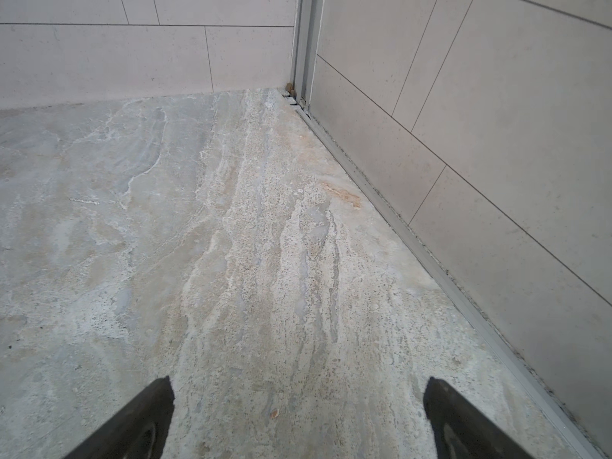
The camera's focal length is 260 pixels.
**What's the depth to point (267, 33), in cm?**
I'd estimate 42.3 centimeters.

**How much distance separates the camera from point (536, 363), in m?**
About 0.231 meters.

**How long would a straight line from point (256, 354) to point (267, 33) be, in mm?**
My estimate is 445 millimeters.

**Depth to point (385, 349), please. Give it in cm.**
Looks like 19.5 centimeters.

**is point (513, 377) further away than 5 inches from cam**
Yep

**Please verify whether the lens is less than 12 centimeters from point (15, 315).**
Nope

